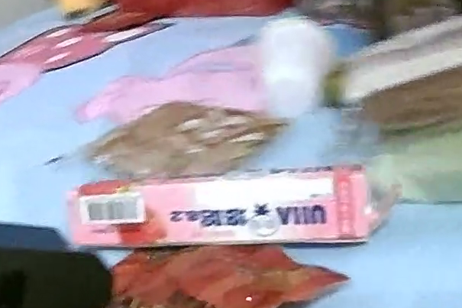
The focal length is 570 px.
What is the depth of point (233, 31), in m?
0.468
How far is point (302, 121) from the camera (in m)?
0.286
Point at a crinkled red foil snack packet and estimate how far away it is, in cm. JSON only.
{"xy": [184, 304], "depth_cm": 16.9}
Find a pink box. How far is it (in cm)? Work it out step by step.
Location: (302, 204)
Edge pixels: (224, 176), (227, 244)
Apparent size = √((227 - 224)² + (244 - 176)²) = 68 px
Actual size ≈ 2.4 cm
Depth = focal length · actual size / apparent size = 570 · 2.4 / 68 = 20.1 cm
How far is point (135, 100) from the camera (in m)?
0.369
